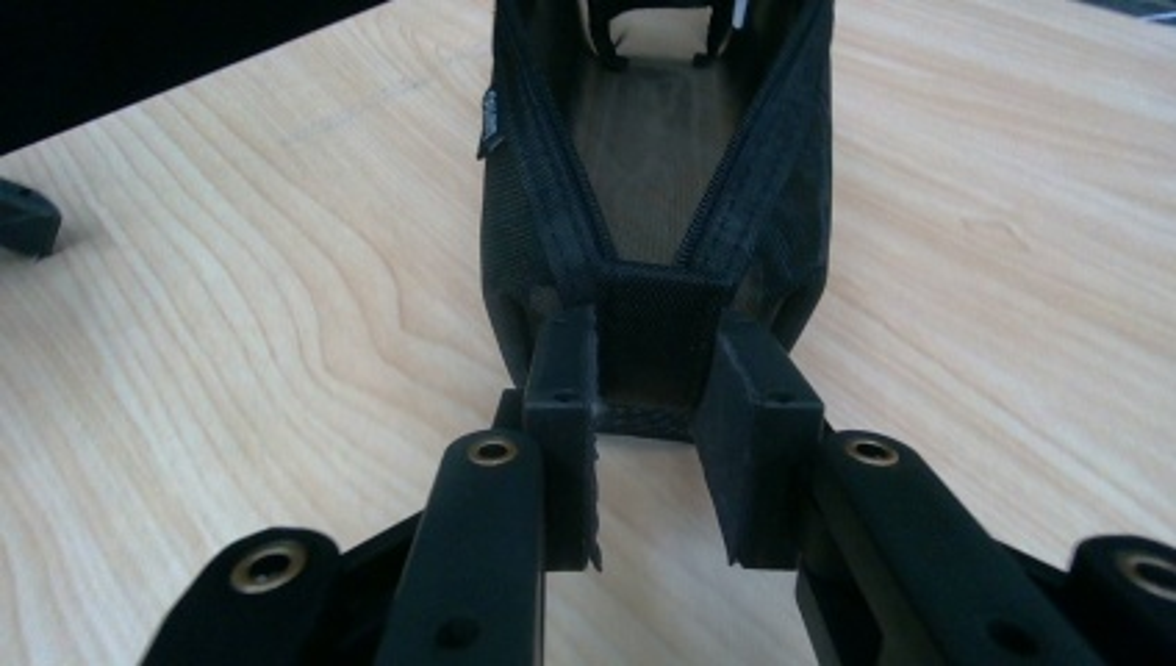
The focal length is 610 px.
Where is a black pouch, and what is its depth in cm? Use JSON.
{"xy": [655, 145], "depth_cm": 23.0}
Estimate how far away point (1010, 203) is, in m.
0.211
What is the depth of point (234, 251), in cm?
20.8
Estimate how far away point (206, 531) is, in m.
0.147
